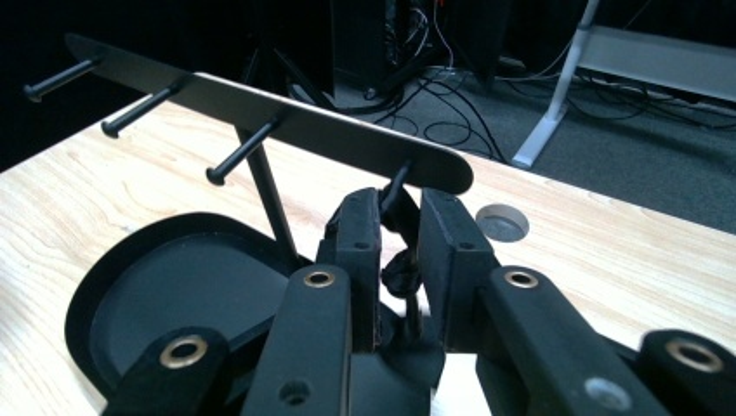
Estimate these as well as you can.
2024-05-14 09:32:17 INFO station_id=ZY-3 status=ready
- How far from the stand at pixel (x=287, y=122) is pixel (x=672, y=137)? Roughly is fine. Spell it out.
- Seventy inches.
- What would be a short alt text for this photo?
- Robot gripper at a black peg rack
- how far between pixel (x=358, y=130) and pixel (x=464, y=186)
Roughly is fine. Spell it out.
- Two inches.
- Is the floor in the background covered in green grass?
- No, it's grey
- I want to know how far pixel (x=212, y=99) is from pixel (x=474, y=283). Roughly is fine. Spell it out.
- Six inches.
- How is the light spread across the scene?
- The tabletop is brightly lit, while the background is much darker.
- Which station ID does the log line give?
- The station ID in the log line is ZY-3.
